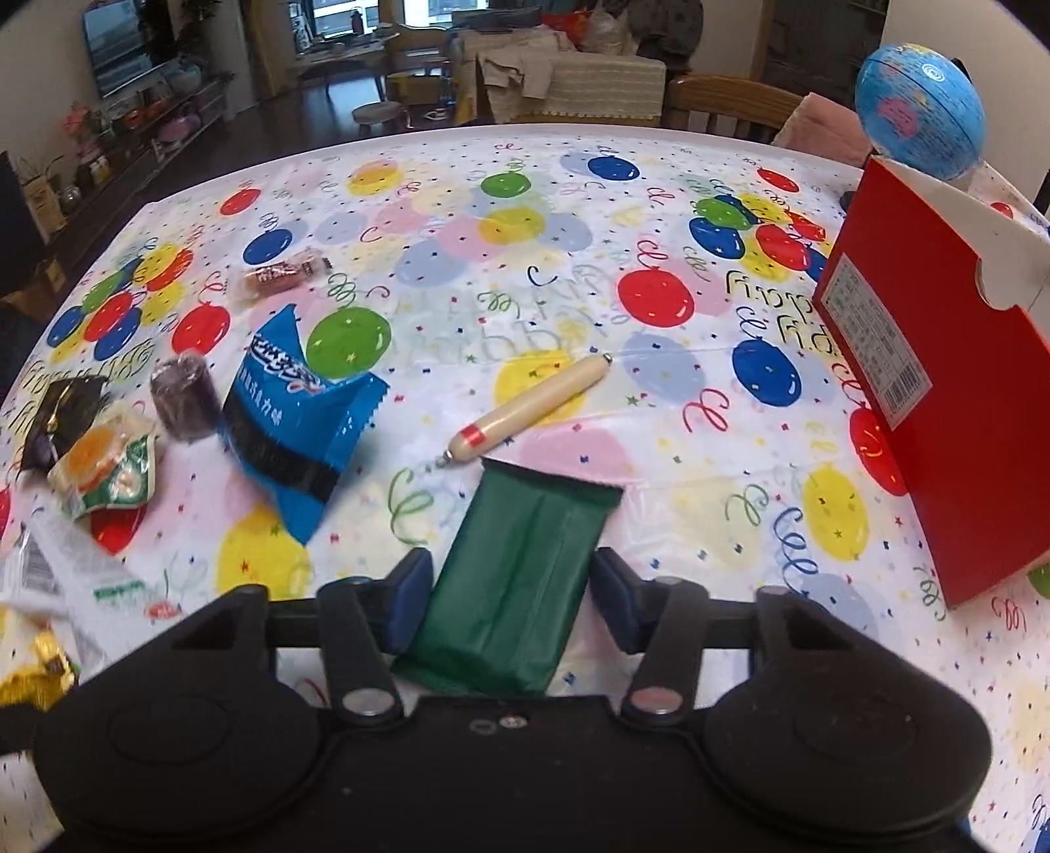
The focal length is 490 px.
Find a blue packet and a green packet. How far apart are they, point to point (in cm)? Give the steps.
Blue packet: pixel (293, 428), depth ≈ 15.5 cm
Green packet: pixel (504, 602), depth ≈ 13.4 cm
Gap across the image ≈ 8.9 cm
Depth gap = 15.5 - 13.4 = 2.1 cm
Distance = sqrt(gap across the image^2 + depth gap^2) = sqrt(8.9^2 + 2.1^2) = 9.1 cm
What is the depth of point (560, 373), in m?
0.21
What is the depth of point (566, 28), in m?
1.53
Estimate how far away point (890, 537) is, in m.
0.17
